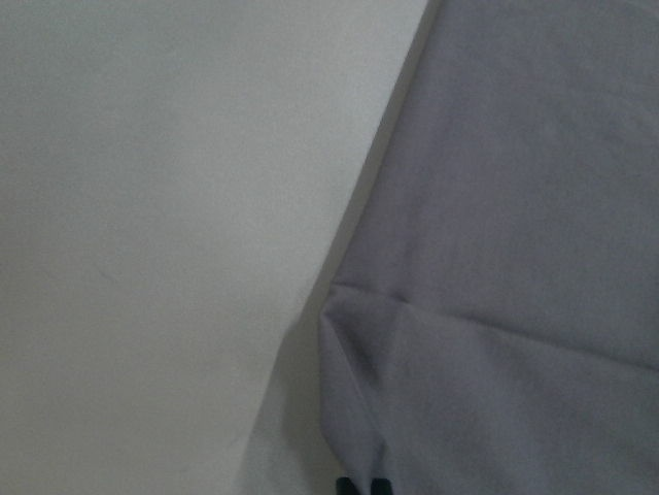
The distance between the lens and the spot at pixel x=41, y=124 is 7 in.
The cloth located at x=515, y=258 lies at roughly 8 in from the camera.
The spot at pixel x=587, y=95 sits 9 in from the camera.
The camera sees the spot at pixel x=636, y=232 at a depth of 9 in.
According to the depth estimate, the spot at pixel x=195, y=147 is 8 in from the camera.
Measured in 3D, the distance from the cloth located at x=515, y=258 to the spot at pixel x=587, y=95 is 3 in.
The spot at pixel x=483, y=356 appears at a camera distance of 8 in.
